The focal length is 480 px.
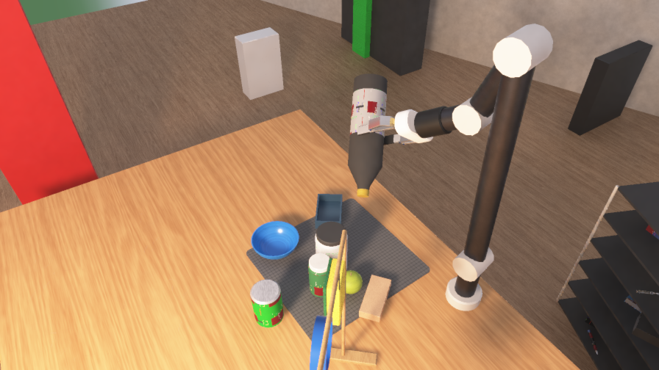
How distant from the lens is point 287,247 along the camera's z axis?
1.39 meters

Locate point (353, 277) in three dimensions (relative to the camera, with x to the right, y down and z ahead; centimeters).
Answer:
(6.2, 24.3, 124.4)

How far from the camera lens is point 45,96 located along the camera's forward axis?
1.75 m

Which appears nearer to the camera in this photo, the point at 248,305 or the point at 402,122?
the point at 402,122

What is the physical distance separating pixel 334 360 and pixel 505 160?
0.60 m

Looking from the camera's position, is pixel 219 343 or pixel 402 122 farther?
pixel 219 343

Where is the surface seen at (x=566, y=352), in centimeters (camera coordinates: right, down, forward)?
(97.4, 68.7, 195.6)

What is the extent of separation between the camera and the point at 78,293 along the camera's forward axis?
1290 mm

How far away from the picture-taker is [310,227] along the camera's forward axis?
145.6 cm

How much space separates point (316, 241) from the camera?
1.24 metres

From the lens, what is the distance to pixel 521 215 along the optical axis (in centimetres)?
254.1

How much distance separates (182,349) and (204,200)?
1.750 ft

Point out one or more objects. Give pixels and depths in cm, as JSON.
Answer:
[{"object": "jar", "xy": [318, 273], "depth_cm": 120.0}, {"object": "can", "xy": [267, 303], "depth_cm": 113.2}, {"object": "box", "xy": [375, 298], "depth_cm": 123.2}, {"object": "bowl", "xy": [275, 240], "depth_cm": 141.4}]

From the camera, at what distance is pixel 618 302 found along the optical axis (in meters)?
1.80

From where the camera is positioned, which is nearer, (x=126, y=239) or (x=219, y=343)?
(x=219, y=343)

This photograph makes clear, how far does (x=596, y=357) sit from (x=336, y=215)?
129.5 centimetres

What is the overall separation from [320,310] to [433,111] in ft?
1.91

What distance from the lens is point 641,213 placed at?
1576 millimetres
